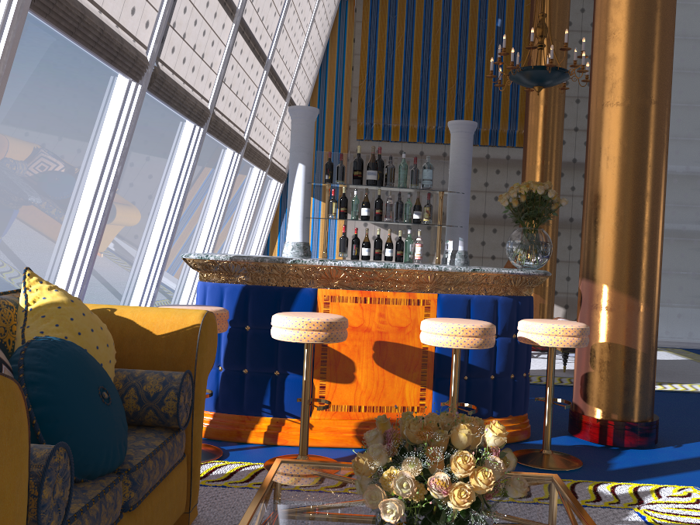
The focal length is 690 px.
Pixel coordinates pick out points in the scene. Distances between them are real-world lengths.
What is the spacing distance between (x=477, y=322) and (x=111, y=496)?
210 cm

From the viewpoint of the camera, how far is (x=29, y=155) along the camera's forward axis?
74.1ft

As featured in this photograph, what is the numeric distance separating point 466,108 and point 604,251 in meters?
6.52

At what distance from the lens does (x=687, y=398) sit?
19.4 ft

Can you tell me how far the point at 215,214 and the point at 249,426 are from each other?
159 inches

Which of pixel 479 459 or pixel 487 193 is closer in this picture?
pixel 479 459

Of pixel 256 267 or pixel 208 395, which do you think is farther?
pixel 256 267

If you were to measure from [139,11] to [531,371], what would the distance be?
494cm

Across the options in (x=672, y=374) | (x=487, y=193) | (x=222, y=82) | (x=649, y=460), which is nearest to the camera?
(x=649, y=460)

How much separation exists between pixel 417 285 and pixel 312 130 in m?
1.81

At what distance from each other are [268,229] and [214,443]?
682 centimetres

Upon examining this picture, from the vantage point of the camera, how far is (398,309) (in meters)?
3.96

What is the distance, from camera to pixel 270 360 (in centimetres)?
392

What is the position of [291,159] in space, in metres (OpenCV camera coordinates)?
(-0.44, -0.77, 5.19)

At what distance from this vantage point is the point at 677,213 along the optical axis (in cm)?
1013

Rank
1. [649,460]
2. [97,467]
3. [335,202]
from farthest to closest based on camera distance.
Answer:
[335,202], [649,460], [97,467]

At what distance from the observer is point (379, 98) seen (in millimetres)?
10389

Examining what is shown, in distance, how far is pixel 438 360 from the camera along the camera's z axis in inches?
157

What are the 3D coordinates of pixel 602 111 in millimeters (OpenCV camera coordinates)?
(1577, -944, 4244)

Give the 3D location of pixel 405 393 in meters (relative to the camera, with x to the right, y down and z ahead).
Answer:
(0.32, 0.76, 3.98)

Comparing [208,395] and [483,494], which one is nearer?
[483,494]

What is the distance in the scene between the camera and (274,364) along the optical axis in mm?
3921

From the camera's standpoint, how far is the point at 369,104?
1040cm
